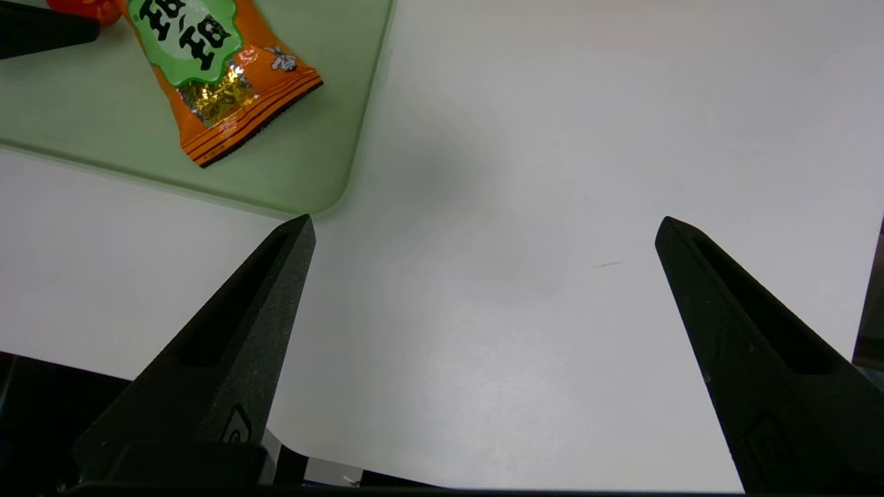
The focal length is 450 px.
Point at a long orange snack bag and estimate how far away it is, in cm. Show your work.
Pixel: (231, 74)
Opposite edges: (158, 84), (272, 32)
Apparent size = √((272 − 158)² + (84 − 32)²) = 125 px
Real size ≈ 8.2 cm
Distance = focal length × real size / apparent size = 450 × 8.2 / 125 = 29.5 cm
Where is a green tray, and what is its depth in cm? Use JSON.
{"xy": [87, 114], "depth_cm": 32.6}
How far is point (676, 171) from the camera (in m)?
0.341
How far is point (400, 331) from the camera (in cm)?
33.0
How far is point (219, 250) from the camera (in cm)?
32.8
